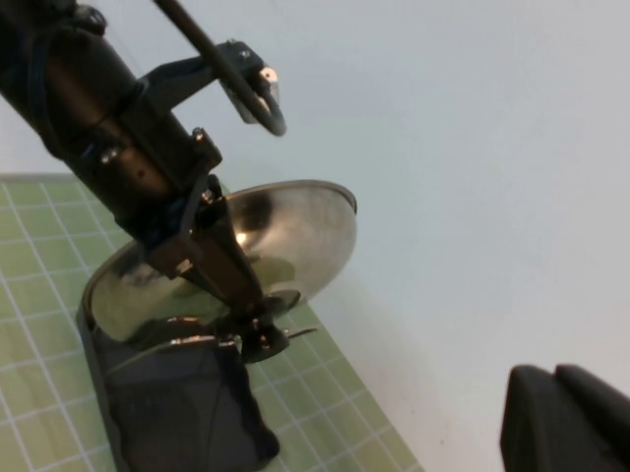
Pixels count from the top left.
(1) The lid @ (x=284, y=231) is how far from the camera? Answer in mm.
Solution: I'd say 389mm.
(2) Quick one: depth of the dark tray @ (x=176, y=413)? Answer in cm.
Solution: Estimated at 53cm.
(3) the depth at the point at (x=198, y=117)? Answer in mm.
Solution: Maybe 877mm.
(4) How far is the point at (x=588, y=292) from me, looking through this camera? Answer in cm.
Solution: Somewhere near 50cm.
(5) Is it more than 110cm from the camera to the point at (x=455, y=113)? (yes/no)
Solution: No.
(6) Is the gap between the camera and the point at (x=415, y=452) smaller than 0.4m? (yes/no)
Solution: No.
